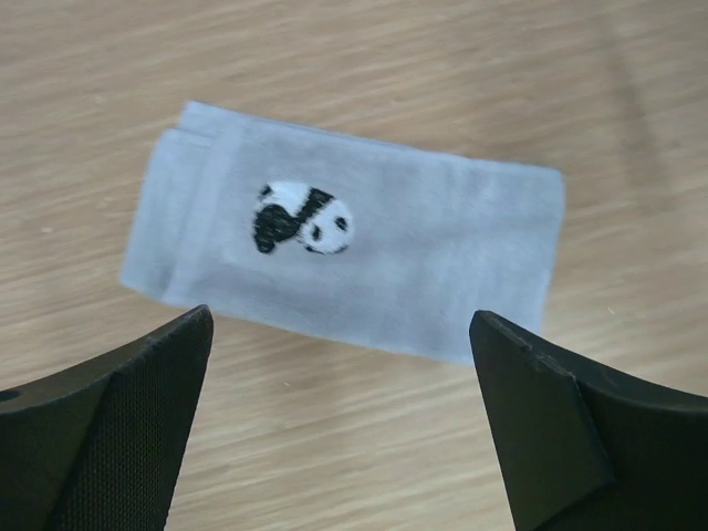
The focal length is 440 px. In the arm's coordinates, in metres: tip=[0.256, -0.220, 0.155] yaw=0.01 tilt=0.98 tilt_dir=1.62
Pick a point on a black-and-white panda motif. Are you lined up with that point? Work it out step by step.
Black-and-white panda motif: pixel (295, 210)
Going straight down, the gripper lands at: (359, 317)
Gap right in the image ≈ -0.042 m
Gap up in the image ≈ 0.070 m
Image right, in the arm's axes = (cos(yaw), sin(yaw)) = (cos(0.01), sin(0.01)) = (1.000, 0.010)
Image up, in the arm's axes = (-sin(yaw), cos(yaw)) = (-0.010, 1.000)
Move = gap right · image right + gap up · image up = -0.042 · (1.000, 0.010) + 0.070 · (-0.010, 1.000) = (-0.043, 0.070) m
Target = tip + move = (0.256, -0.220) + (-0.043, 0.070) = (0.213, -0.150) m
Length of the move = √((-0.043)² + 0.070²) = 0.082 m
Lined up (within 0.02 m)? 0.082 ≥ 0.02, so no
